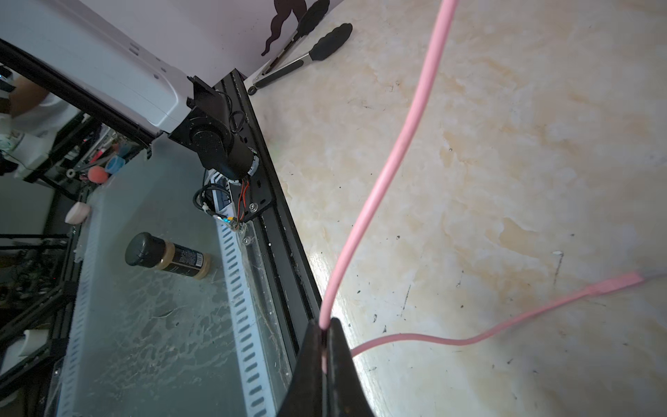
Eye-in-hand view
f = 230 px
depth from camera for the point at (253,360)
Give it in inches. 11.6 inches
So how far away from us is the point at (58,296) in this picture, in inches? 19.1 inches
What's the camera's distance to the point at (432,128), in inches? 12.6 inches
